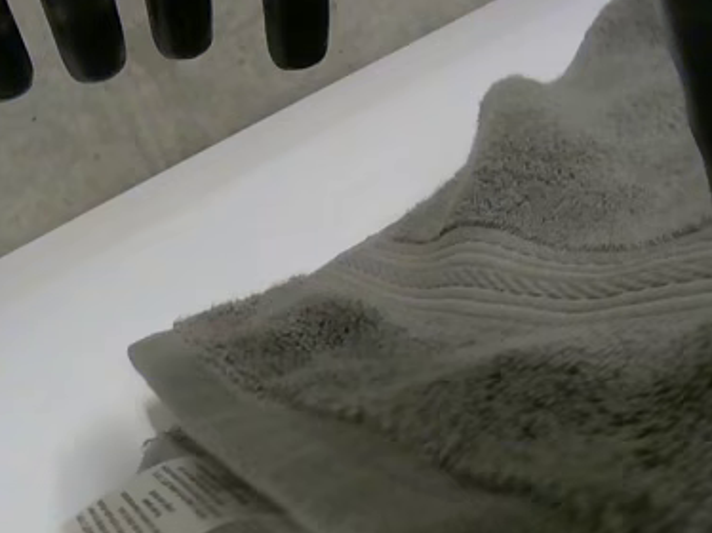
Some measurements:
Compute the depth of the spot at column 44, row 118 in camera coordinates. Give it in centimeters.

58.0cm

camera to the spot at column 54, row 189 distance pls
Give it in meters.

0.590m

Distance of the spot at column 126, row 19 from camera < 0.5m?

no

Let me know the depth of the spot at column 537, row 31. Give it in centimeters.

62.3cm

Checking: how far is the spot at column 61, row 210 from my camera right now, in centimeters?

59.5cm

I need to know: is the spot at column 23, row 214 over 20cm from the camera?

yes

